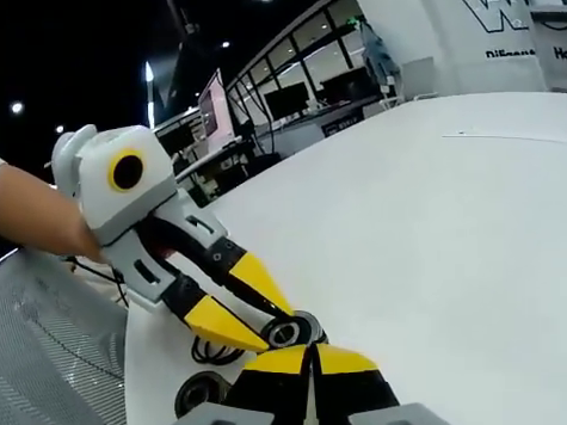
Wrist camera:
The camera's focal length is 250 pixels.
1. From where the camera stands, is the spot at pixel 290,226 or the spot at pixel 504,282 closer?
the spot at pixel 504,282
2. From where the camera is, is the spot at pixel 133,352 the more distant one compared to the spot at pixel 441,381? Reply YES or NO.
YES
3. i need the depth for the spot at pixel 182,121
353 centimeters
